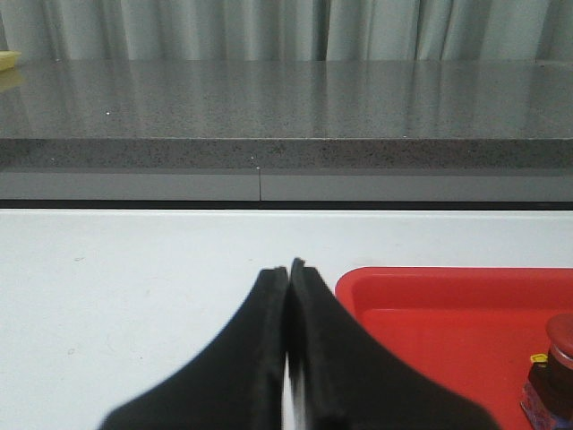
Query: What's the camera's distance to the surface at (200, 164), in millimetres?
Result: About 547 millimetres.
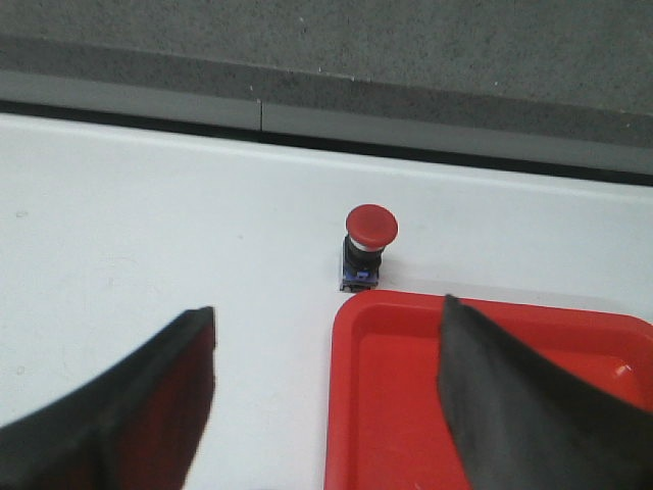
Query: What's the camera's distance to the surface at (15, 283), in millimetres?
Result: About 388 millimetres.
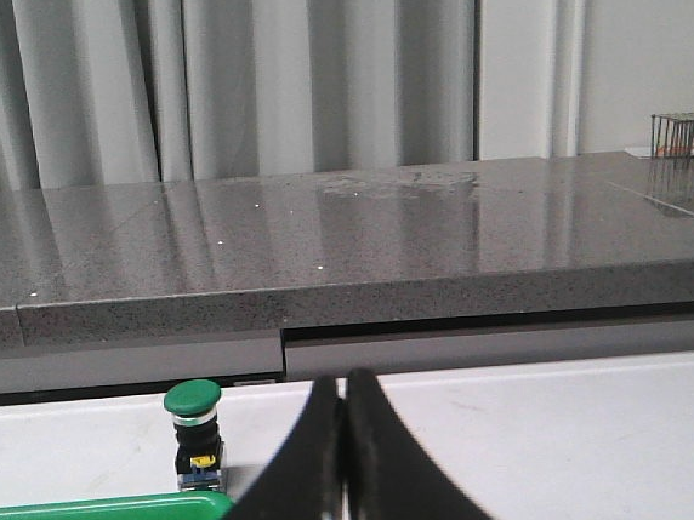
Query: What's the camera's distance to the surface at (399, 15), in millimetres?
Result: About 1037 millimetres.
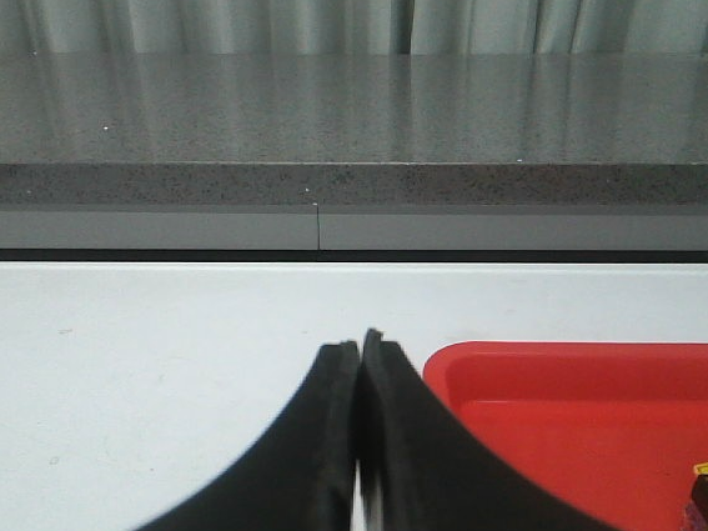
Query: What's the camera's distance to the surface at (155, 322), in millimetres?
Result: About 486 millimetres.
